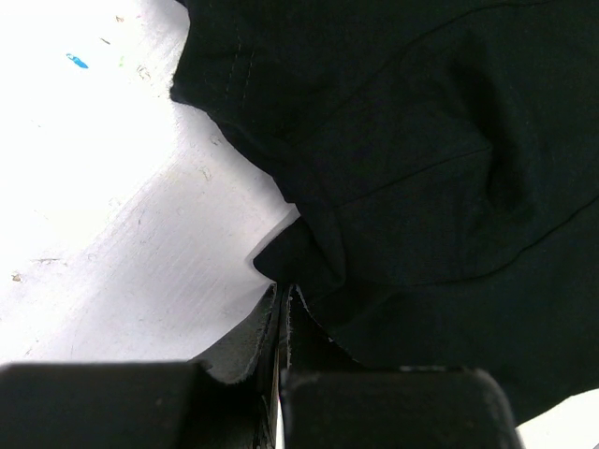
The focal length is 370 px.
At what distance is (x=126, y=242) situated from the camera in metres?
0.13

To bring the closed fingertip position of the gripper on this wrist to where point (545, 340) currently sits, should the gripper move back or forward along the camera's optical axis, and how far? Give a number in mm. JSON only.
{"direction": "forward", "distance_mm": 42}

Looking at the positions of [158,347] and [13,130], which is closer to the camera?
[13,130]

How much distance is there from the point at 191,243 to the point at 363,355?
0.09m

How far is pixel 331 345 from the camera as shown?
0.278 ft

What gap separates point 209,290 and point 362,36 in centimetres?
11.0

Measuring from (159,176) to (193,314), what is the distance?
57 mm

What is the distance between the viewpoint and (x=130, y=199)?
0.423 feet

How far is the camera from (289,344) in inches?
3.33

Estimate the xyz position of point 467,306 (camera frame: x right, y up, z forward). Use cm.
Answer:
(7.5, -3.7, 16.9)

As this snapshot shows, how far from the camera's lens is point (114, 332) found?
0.14 meters

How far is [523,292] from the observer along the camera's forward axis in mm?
175

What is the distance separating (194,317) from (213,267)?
23 mm

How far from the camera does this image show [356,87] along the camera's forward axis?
5.15 inches

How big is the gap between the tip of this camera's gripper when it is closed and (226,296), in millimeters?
25

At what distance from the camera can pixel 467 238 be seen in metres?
0.16

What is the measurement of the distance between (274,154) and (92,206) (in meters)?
0.07

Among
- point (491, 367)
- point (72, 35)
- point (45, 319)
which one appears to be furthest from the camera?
point (491, 367)

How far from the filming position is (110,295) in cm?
13.8

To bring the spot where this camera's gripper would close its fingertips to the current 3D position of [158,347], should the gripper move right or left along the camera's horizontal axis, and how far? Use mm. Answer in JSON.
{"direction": "left", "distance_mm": 52}

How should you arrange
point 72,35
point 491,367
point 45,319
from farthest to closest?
point 491,367, point 45,319, point 72,35

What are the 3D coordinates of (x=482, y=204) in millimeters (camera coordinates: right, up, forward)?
(76, 10, 156)

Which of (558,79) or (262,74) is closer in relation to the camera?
(262,74)

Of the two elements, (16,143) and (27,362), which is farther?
(27,362)

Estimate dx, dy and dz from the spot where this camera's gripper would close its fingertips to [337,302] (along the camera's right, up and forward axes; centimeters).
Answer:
(2.2, -0.8, 0.7)

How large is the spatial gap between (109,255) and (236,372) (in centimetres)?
9.1

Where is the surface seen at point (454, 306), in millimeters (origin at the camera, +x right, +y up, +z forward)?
(68, -36, 167)
